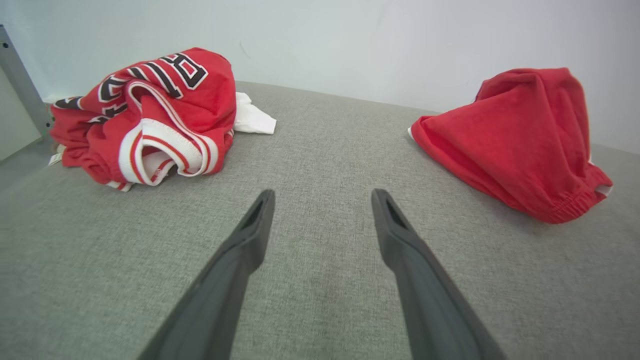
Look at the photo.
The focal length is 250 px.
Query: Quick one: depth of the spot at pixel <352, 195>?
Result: about 21.2 cm
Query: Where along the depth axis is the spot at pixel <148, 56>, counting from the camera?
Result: about 58.6 cm
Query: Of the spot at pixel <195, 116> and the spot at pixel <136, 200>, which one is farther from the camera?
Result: the spot at pixel <195, 116>
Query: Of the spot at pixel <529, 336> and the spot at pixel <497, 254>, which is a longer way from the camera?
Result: the spot at pixel <497, 254>
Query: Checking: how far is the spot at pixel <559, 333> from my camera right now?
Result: about 14.5 cm
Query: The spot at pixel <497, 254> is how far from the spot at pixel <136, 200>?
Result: about 28.6 cm
